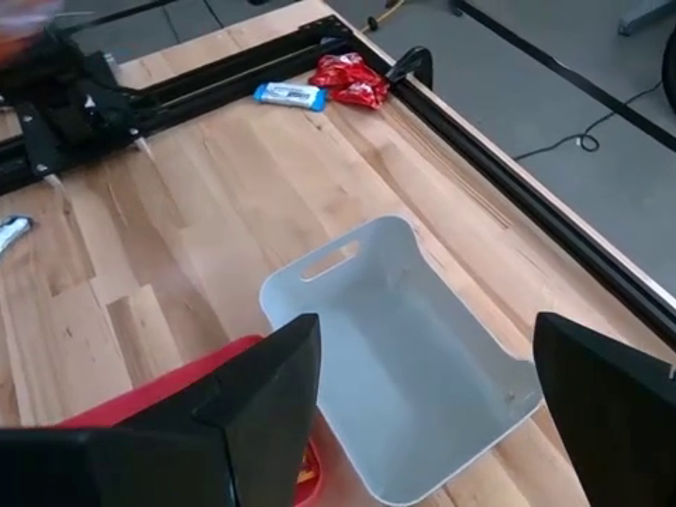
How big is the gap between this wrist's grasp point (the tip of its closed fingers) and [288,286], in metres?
0.281

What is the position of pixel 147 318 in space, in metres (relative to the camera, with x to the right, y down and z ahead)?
(-0.179, 0.062, 0.455)

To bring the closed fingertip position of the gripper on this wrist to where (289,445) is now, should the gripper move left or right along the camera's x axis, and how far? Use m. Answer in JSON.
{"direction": "left", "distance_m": 0.032}

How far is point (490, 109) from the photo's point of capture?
6.030 ft

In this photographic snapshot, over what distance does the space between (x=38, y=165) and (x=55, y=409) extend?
0.964 ft

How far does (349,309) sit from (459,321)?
10.5cm

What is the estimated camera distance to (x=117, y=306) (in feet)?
1.534

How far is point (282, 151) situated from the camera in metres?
0.566

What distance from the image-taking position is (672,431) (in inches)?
2.22

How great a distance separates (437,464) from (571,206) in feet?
4.638

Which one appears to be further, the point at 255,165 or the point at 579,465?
the point at 255,165

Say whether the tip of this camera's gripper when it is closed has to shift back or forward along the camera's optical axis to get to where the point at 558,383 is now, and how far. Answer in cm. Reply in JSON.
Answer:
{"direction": "back", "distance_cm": 1.9}

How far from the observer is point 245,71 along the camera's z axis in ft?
2.158

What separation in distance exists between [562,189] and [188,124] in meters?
1.368

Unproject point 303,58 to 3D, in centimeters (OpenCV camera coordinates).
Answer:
(-4.7, -27.6, 65.4)

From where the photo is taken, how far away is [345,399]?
381 millimetres

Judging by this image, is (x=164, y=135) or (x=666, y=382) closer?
(x=666, y=382)

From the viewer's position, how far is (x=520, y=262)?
0.435m

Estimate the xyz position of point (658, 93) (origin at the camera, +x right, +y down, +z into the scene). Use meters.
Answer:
(1.358, -0.681, 1.781)

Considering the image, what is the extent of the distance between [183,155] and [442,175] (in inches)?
12.46

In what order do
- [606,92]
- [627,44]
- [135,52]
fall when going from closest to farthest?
[606,92], [627,44], [135,52]

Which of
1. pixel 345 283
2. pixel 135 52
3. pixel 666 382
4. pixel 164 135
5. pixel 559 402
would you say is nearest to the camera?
pixel 666 382

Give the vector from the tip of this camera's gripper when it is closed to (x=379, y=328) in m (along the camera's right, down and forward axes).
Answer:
(0.015, 0.050, 0.305)

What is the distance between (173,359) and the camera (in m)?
0.426

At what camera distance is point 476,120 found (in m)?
1.804

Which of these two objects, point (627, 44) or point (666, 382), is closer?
point (666, 382)

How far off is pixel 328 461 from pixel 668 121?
6.554 feet
